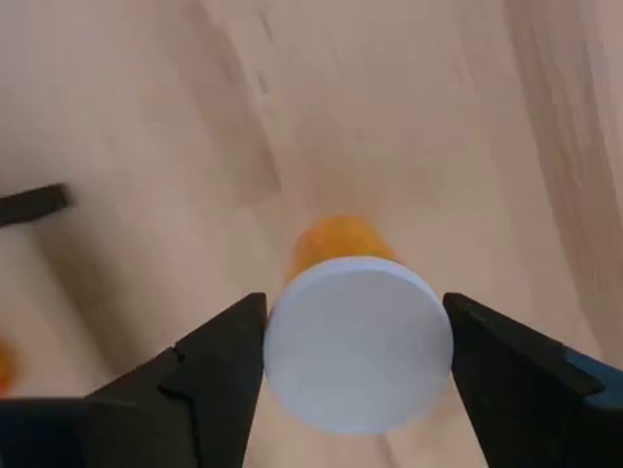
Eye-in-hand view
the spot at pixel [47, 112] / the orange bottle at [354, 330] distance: 17.4 centimetres.
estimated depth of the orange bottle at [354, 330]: 9.2 centimetres.
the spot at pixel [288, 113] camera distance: 18.1 centimetres.
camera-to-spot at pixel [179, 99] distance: 18.2 centimetres.
